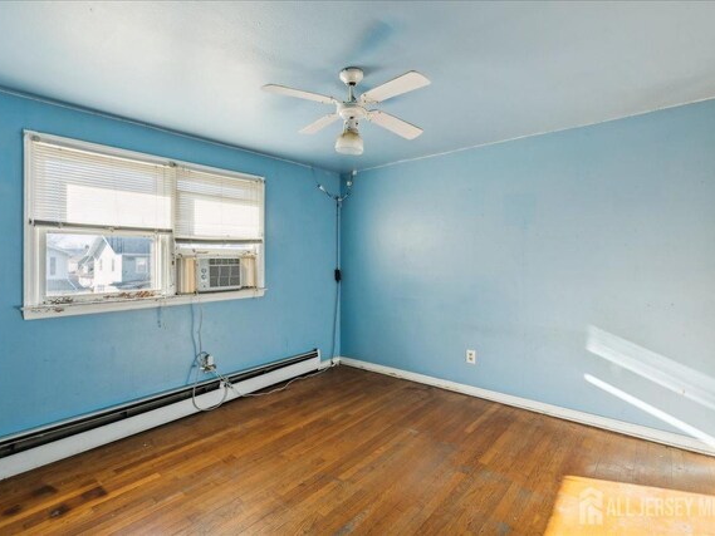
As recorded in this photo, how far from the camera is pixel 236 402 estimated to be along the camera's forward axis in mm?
3253

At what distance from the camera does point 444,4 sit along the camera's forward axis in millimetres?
1504

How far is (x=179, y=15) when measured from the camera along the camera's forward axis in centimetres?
153

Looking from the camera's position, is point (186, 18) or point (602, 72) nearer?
point (186, 18)

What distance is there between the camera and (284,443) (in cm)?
257

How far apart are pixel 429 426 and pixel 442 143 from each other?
2.47 metres

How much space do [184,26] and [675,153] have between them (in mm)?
3182

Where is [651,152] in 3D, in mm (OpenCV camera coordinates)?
(2110, -833, 2679)

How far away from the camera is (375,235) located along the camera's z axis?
4.23 m

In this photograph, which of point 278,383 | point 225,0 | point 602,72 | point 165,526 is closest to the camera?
point 225,0

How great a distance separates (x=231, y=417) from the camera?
9.70 ft

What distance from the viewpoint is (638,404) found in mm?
2738

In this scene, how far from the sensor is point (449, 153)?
364cm

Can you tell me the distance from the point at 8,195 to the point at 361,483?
2.77m

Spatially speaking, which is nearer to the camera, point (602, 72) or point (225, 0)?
point (225, 0)

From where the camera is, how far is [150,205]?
2.77m

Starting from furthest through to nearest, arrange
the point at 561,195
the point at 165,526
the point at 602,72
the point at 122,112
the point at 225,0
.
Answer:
the point at 561,195, the point at 122,112, the point at 602,72, the point at 165,526, the point at 225,0

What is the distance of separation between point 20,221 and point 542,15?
3.08 metres

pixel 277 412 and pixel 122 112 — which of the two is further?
pixel 277 412

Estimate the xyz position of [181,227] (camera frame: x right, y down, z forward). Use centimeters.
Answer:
(-149, -34, 297)

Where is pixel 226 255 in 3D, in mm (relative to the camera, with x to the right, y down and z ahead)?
(-1199, -115, 3236)

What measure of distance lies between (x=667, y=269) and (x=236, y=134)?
3.45 meters

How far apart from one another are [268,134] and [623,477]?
11.4 feet
